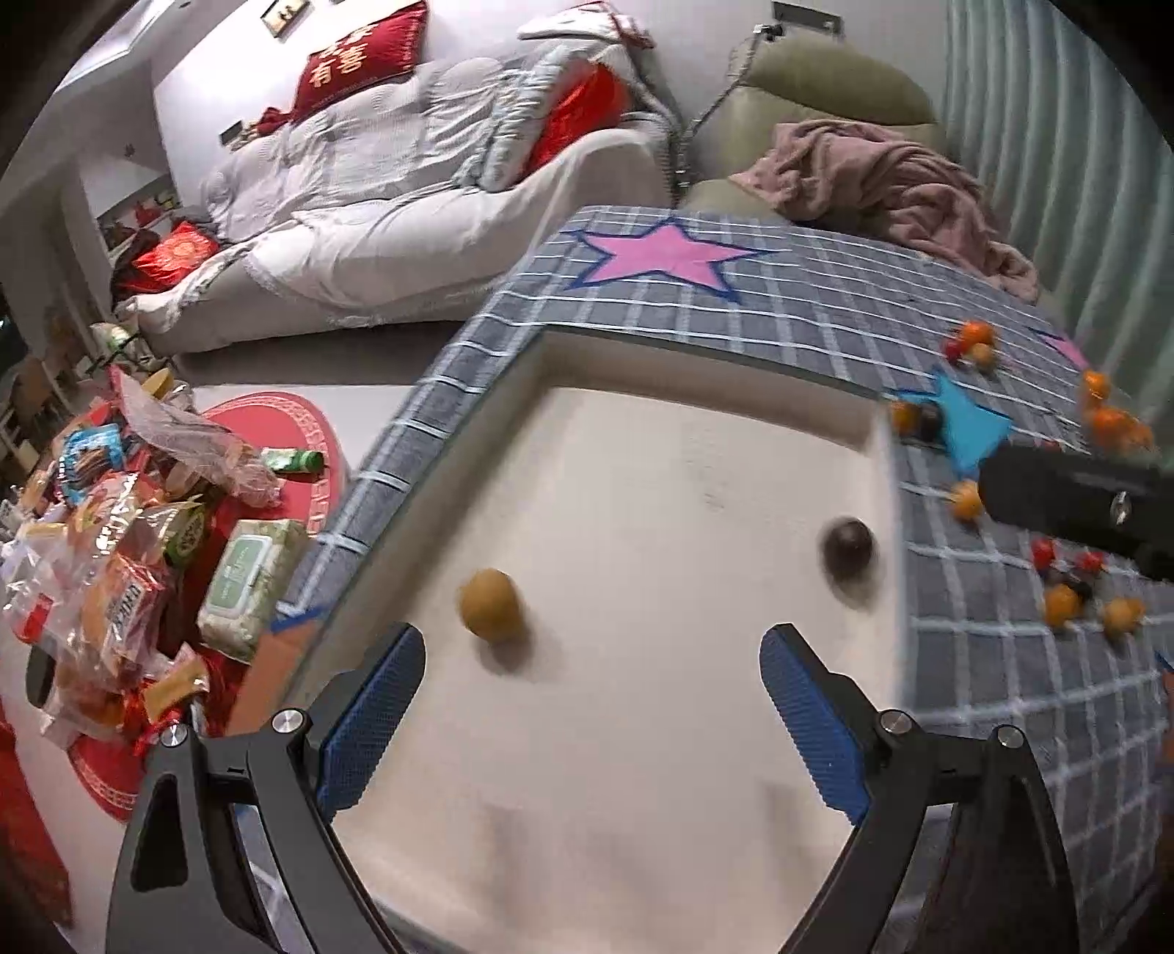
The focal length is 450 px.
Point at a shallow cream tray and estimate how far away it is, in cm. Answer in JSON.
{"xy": [660, 806], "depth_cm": 13.0}
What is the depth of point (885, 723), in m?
0.064
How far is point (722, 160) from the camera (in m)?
1.034
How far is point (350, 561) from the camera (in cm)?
19.6
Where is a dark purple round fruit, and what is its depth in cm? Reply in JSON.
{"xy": [845, 551], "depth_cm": 17.0}
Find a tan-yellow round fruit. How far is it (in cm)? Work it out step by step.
Location: (490, 605)
Edges: (477, 570), (501, 641)
Apparent size = sqrt((501 - 477)^2 + (641 - 570)^2) = 75 px
True size: about 2.9 cm
Distance = focal length * true size / apparent size = 450 * 2.9 / 75 = 17.4 cm
